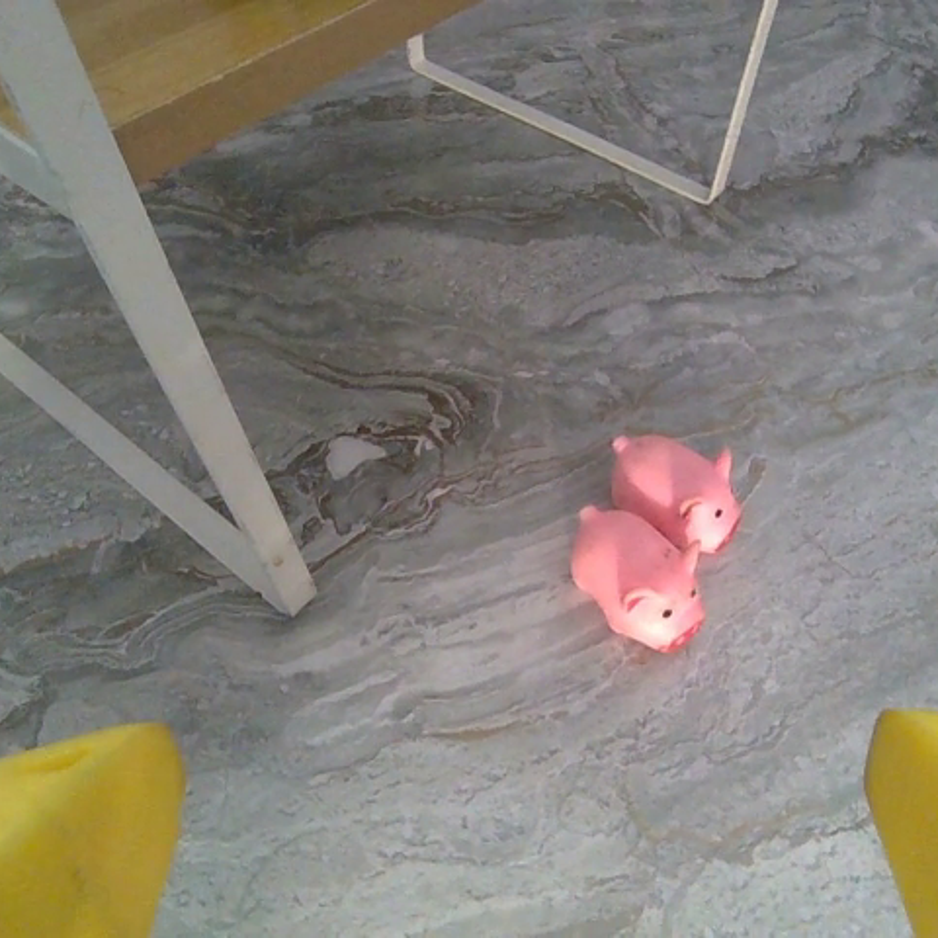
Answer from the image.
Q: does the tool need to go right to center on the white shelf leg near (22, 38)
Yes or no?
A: no
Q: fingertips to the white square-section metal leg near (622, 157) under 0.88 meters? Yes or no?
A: yes
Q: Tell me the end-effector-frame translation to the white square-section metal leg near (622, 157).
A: right: 0.055 meters, up: 0.047 meters and forward: 0.365 meters
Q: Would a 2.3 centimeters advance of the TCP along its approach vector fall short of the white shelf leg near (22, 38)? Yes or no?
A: yes
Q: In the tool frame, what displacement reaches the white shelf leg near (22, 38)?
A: left: 0.068 meters, up: 0.080 meters and forward: 0.050 meters
